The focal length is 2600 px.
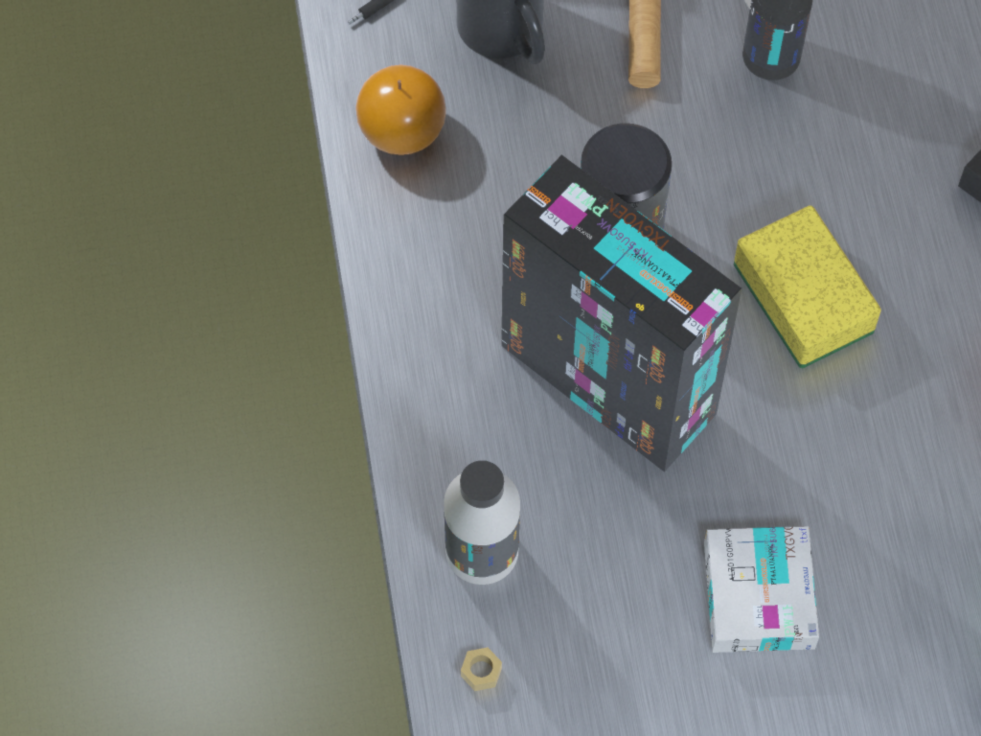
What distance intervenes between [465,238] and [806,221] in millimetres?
259

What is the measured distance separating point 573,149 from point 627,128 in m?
0.138

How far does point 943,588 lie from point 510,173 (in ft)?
1.511

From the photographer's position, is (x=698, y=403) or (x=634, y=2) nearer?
(x=698, y=403)

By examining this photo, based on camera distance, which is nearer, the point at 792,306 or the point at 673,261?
the point at 673,261

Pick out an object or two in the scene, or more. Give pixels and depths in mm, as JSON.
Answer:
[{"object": "plug", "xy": [370, 10], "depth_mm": 2065}, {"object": "box", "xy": [761, 589], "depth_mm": 1840}]

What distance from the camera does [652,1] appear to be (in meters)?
2.051

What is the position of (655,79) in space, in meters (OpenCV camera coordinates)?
(0.129, -0.226, 2.031)

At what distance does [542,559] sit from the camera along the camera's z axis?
187.8cm

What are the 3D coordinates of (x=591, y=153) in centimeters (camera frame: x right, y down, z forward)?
(7.3, -15.5, 188.0)

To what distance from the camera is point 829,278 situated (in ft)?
6.335

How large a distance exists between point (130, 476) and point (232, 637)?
22.5 cm

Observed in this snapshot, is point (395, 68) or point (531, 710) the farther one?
point (395, 68)

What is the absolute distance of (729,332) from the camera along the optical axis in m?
1.791

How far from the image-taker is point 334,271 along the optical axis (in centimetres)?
301.2

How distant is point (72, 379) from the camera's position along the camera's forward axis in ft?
9.688

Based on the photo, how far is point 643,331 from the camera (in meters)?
1.742

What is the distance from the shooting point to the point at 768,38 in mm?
1997
